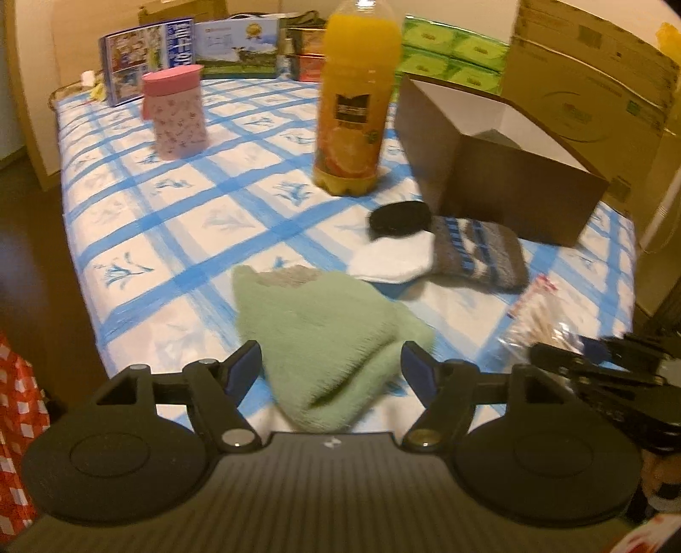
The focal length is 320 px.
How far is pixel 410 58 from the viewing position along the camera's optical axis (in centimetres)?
63.6

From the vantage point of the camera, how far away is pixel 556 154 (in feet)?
1.315

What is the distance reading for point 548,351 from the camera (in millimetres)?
177

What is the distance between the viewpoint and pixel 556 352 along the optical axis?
0.173m

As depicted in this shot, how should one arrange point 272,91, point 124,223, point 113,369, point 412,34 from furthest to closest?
point 272,91 → point 412,34 → point 124,223 → point 113,369

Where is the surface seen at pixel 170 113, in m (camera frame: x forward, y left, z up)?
(0.372, 0.232, 0.223)

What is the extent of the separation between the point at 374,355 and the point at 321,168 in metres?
0.261

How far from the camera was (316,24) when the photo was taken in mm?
1274

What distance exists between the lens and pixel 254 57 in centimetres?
77.8

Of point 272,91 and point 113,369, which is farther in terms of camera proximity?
point 272,91

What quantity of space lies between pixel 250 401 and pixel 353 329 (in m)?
0.086

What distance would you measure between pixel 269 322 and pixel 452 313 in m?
0.164

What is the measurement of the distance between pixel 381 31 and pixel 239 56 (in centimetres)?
72.8

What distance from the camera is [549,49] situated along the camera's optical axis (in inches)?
17.00

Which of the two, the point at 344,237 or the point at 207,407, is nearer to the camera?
the point at 207,407

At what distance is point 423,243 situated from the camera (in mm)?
283

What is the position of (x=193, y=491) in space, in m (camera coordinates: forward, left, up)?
(0.040, 0.024, -0.038)
